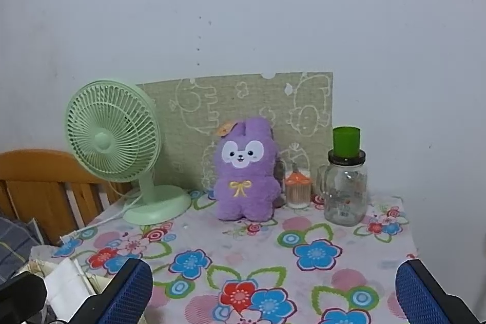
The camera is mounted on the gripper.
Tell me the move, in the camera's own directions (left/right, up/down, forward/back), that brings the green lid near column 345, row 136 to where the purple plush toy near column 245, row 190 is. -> left by 7.3 in / down by 3.9 in / forward by 3.1 in
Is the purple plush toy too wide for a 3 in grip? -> yes
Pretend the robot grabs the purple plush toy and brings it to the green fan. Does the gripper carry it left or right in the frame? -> left
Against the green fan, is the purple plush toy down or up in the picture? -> down
